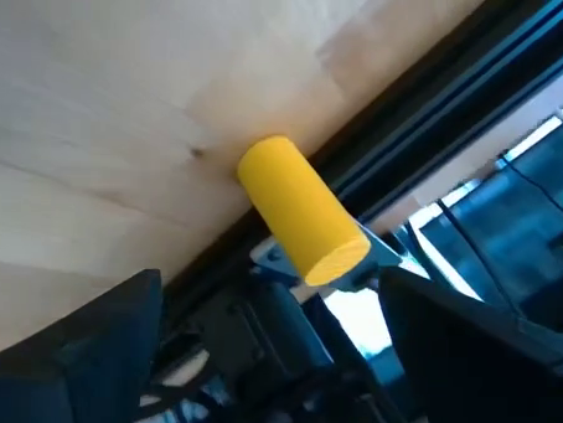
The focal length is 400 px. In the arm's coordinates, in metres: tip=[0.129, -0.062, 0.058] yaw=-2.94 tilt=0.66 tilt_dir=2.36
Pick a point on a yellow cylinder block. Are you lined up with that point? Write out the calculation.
Yellow cylinder block: at (303, 210)
Where the gripper would land if lowered straight down: (178, 126)
Error right in the picture ≈ 0.040 m
Error up in the picture ≈ -0.030 m
Picture right, in the arm's axes = (cos(yaw), sin(yaw)) = (cos(-2.94), sin(-2.94)) = (-0.980, -0.200)
Picture up, in the arm's axes = (-sin(yaw), cos(yaw)) = (0.200, -0.980)
Move = error right × picture right + error up × picture up = 0.040 × (-0.980, -0.200) + (-0.030) × (0.200, -0.980) = (-0.045, 0.021) m
Goal = tip + move = (0.129, -0.062) + (-0.045, 0.021) = (0.084, -0.041) m
Distance to move = √((-0.045)² + 0.021²) = 0.050 m
Lined up (within 0.02 m)? 0.050 ≥ 0.02, so no
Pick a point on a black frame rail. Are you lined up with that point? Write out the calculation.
Black frame rail: at (416, 87)
Where the gripper would land if lowered straight down: (178, 126)
Error right in the picture ≈ 0.118 m
Error up in the picture ≈ -0.013 m, after correcting for the viewing angle (in raw pixels, the point is above the landing spot)
Picture right, in the arm's axes = (cos(yaw), sin(yaw)) = (cos(-2.94), sin(-2.94)) = (-0.980, -0.200)
Picture up, in the arm's axes = (-sin(yaw), cos(yaw)) = (0.200, -0.980)
Move = error right × picture right + error up × picture up = 0.118 × (-0.980, -0.200) + (-0.013) × (0.200, -0.980) = (-0.118, -0.011) m
Goal = tip + move = (0.129, -0.062) + (-0.118, -0.011) = (0.011, -0.073) m
Distance to move = √((-0.118)² + (-0.011)²) = 0.119 m
Lined up (within 0.02 m)? 0.119 ≥ 0.02, so no
